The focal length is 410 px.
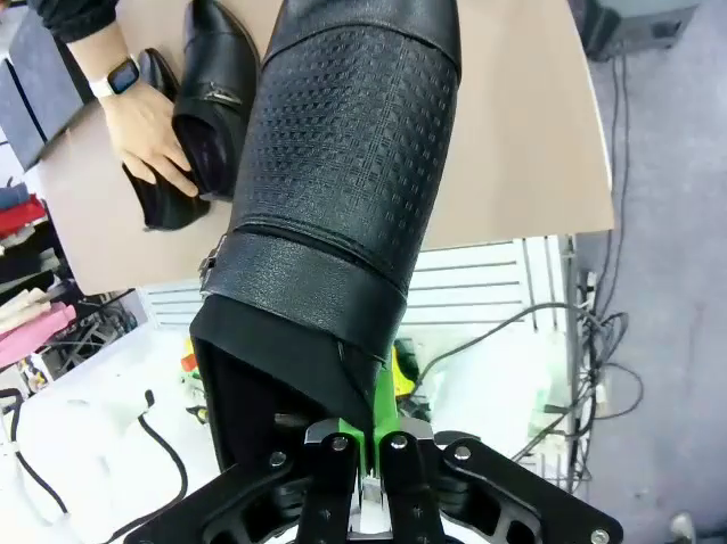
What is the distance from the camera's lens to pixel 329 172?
11.3 cm

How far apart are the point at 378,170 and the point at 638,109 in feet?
3.909

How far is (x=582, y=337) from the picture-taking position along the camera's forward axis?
0.563 meters

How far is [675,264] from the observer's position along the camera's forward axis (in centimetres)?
102.6

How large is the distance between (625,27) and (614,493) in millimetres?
1786

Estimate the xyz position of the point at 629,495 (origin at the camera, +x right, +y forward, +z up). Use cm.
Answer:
(119.1, 138.4, -99.6)

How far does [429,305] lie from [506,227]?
26.0 centimetres

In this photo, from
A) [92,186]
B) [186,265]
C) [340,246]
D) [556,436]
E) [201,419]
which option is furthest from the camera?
[201,419]

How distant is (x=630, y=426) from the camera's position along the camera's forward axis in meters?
1.280

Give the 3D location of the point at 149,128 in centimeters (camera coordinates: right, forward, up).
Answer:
(-25.6, 43.1, 17.3)

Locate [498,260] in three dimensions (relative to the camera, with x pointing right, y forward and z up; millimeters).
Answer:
(187, 555, 17)

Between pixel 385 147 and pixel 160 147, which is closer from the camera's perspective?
pixel 385 147

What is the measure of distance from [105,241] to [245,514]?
2.898ft

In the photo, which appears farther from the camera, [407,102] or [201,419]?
[201,419]

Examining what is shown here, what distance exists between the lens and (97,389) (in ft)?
2.763

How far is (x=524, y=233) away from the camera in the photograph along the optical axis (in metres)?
0.394

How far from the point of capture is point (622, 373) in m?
1.230

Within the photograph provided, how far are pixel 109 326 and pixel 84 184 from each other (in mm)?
2748

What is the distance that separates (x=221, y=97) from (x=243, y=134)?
0.050 meters

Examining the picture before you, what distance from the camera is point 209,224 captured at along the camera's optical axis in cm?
59.6

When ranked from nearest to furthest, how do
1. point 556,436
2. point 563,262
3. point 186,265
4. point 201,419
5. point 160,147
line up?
point 160,147 → point 563,262 → point 556,436 → point 186,265 → point 201,419

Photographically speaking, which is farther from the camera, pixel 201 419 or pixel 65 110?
pixel 201 419

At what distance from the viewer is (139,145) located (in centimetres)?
43.8
